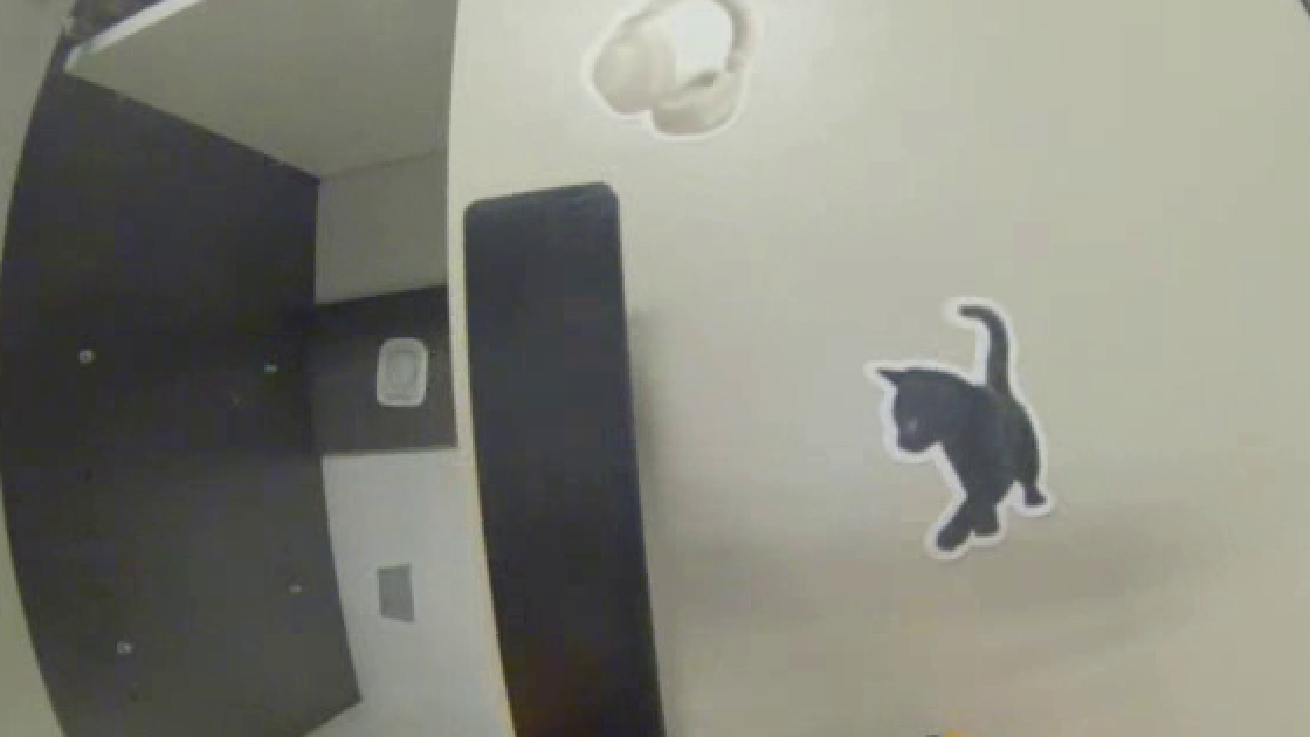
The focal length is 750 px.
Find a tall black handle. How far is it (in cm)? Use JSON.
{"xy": [562, 560], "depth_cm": 12.7}
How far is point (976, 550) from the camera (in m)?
0.158
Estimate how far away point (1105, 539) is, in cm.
15.4
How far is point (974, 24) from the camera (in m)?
0.149
